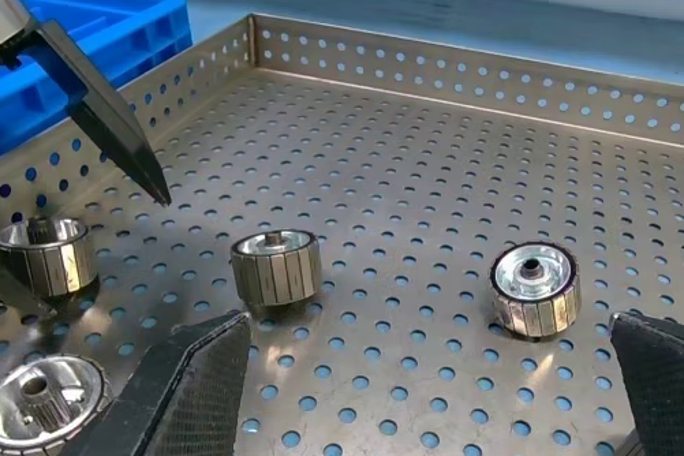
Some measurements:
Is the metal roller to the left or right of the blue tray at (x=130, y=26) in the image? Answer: right
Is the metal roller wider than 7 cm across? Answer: no
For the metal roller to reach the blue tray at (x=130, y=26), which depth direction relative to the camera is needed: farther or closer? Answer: farther
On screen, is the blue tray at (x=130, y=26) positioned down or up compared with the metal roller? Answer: up
